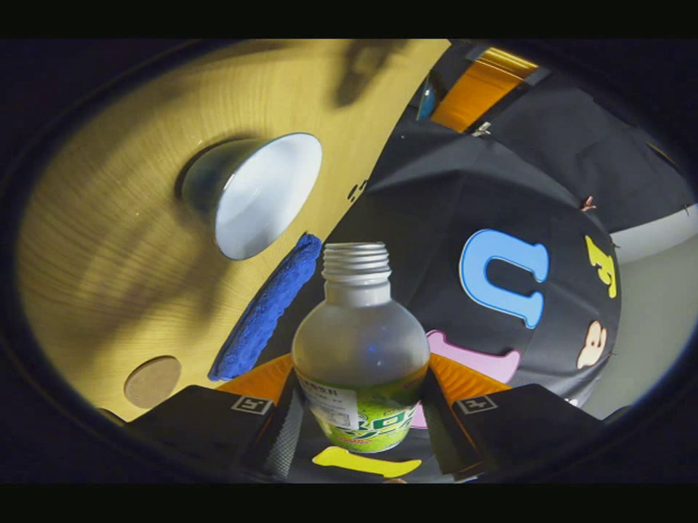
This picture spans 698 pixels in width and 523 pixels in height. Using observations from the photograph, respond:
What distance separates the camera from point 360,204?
2.004ft

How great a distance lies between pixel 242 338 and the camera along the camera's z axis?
0.24 meters

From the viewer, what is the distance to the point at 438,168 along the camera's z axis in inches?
22.14

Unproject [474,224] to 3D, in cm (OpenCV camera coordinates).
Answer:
(36.3, -13.3, 55.8)

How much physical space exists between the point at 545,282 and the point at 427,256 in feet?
1.41

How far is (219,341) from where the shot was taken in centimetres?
22.1

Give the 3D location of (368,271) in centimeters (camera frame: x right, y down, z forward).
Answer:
(0.8, 0.5, 9.3)

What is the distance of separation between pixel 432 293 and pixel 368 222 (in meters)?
0.27

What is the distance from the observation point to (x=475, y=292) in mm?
472

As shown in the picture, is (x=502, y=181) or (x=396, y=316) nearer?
(x=396, y=316)

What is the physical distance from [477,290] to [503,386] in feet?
1.55

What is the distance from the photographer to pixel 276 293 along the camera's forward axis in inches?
11.11

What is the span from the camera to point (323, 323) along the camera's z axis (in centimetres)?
9.3

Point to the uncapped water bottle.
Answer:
(360, 356)

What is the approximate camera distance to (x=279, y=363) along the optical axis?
112mm

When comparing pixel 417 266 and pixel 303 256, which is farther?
pixel 417 266

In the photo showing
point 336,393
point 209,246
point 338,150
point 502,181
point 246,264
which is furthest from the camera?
point 502,181

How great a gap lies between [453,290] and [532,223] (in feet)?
1.20
